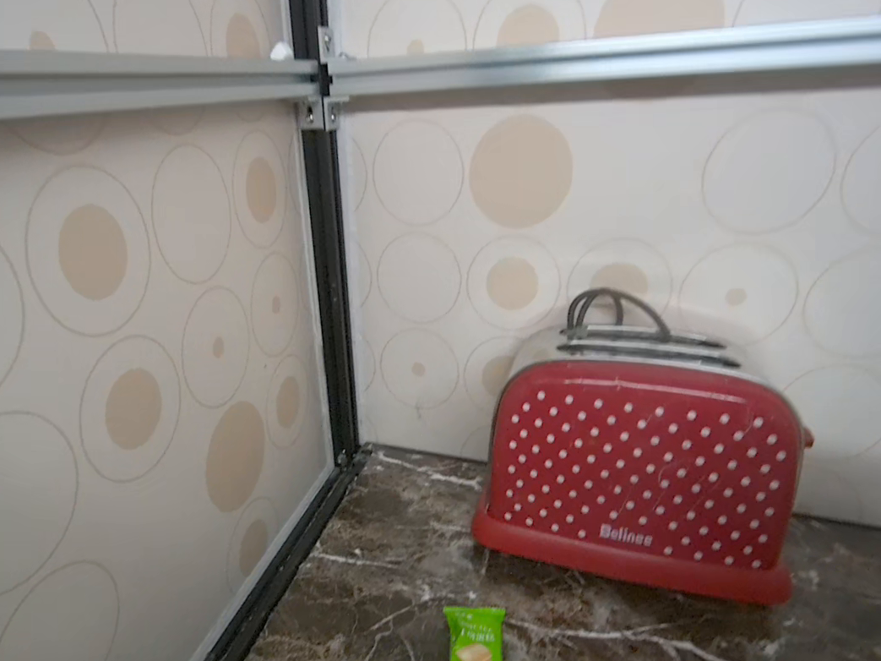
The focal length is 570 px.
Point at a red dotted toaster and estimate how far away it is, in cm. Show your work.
Pixel: (644, 444)
Endpoints: (627, 580), (677, 334)
Apparent span = sqrt((677 - 627)**2 + (580 - 334)**2) = 251 px
Physical span ~ 22.0 cm
Distance = focal length * physical span / apparent span = 570 * 22.0 / 251 = 50.0 cm
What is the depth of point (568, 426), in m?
0.50
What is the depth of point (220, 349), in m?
0.53
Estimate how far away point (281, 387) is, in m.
0.65
